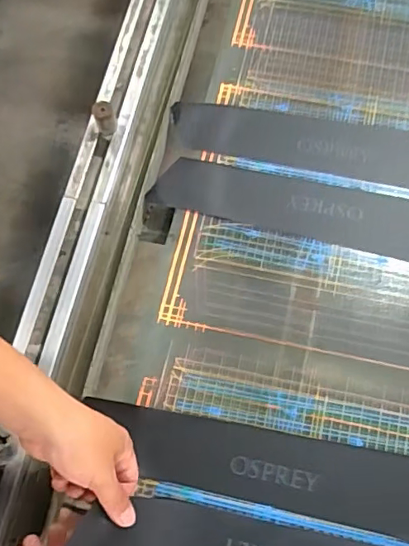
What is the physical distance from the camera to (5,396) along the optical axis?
0.410 meters

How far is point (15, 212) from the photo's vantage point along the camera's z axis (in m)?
1.530

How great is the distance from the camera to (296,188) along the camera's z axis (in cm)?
65.8

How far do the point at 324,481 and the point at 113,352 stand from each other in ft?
2.942

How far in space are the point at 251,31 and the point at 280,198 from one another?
0.261 m

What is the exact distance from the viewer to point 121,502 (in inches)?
18.29

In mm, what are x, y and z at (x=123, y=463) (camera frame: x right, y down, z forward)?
(-76, 179, 485)

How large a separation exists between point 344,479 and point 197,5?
663 mm

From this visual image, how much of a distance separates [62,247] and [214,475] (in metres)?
0.311

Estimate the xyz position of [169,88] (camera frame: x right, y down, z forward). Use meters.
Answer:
(-0.043, -0.232, 0.706)

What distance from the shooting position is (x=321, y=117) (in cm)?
69.5

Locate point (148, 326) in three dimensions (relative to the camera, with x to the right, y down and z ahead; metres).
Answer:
(-0.143, 0.141, 1.365)

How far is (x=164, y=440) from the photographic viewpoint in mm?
548

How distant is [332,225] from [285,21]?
323mm

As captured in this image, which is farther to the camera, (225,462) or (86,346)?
(86,346)

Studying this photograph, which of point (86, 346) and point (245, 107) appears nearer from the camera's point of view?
point (86, 346)

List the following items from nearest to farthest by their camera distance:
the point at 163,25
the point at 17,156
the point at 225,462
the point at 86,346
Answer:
the point at 225,462 < the point at 86,346 < the point at 163,25 < the point at 17,156

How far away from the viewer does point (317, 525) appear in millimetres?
506

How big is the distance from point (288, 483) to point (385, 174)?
0.386m

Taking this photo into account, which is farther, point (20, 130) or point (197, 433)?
point (20, 130)

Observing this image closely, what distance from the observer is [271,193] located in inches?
25.84

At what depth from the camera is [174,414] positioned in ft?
1.833

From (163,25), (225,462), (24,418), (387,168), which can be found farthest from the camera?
(163,25)
